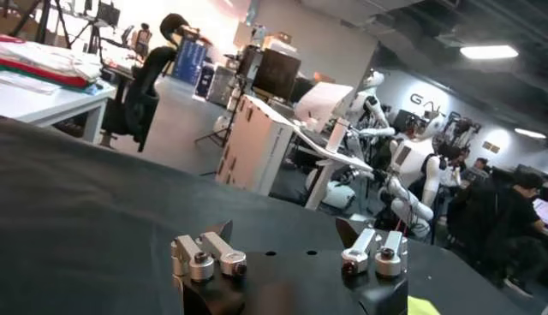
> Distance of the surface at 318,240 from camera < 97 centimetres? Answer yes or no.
yes
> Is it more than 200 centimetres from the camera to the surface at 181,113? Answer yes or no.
yes
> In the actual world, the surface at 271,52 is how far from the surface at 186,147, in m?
I'd say 1.477 metres.
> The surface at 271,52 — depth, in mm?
2254 millimetres from the camera.
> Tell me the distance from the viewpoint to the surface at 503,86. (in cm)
541.8 centimetres from the camera.
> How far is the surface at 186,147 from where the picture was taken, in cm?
Approximately 311.2 centimetres.
